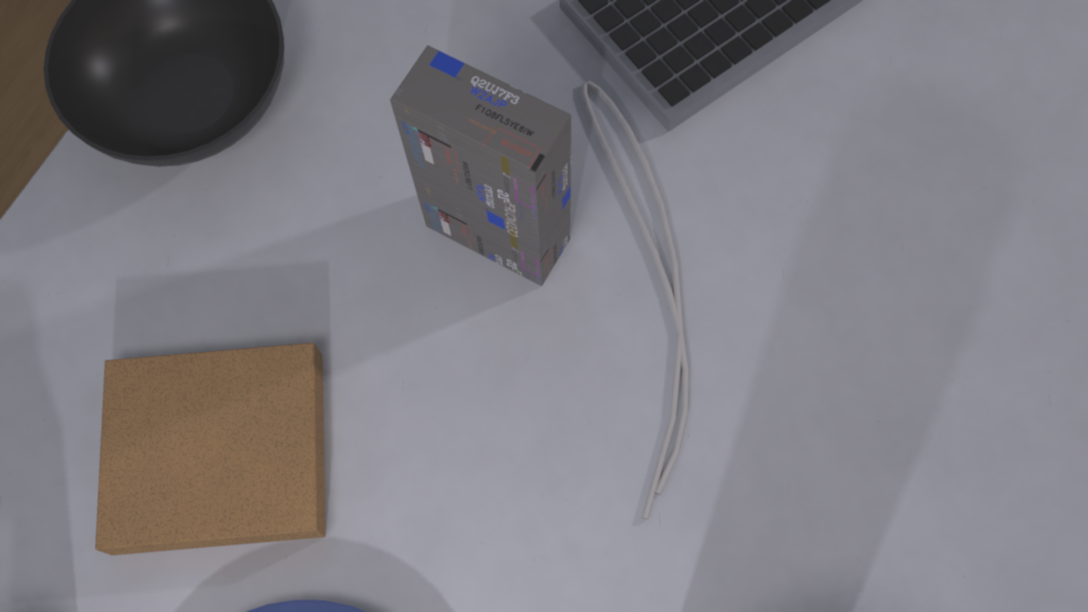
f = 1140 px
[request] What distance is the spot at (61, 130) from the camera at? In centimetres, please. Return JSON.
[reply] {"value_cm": 166.7}
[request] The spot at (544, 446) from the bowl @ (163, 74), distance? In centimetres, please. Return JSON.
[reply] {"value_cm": 39.1}
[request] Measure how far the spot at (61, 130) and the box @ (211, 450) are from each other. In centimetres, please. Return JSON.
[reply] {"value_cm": 113.3}
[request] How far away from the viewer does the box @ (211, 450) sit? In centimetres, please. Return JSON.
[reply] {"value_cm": 71.0}
